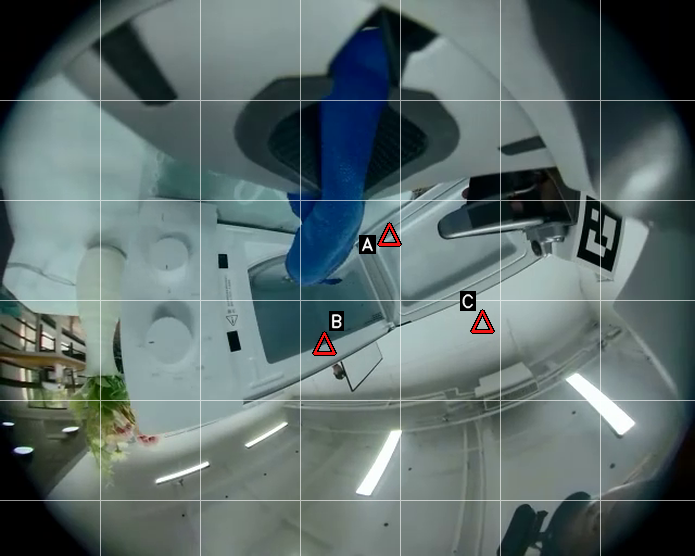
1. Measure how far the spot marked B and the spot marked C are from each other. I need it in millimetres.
About 3646 mm
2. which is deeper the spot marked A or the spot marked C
The spot marked C
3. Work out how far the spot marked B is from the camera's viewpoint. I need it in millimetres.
About 243 mm
